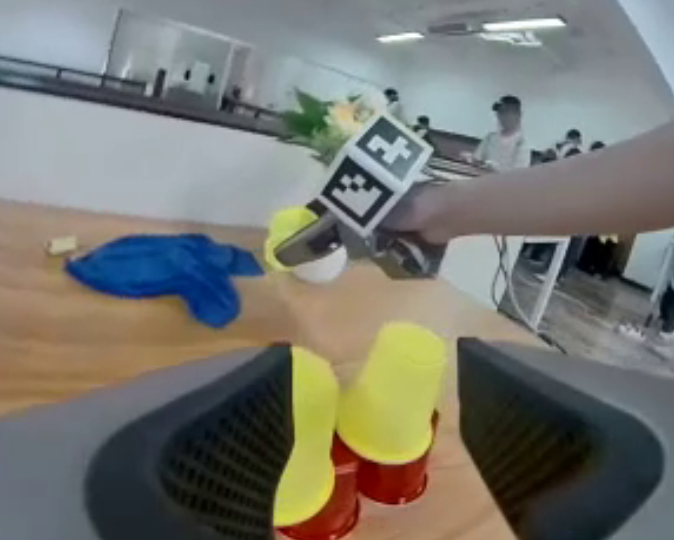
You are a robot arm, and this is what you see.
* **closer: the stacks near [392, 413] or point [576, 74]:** stacks near [392, 413]
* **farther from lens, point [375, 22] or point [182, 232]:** point [375, 22]
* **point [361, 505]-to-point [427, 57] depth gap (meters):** 4.70
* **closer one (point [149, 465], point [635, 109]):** point [149, 465]
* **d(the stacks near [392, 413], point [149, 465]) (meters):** 0.19
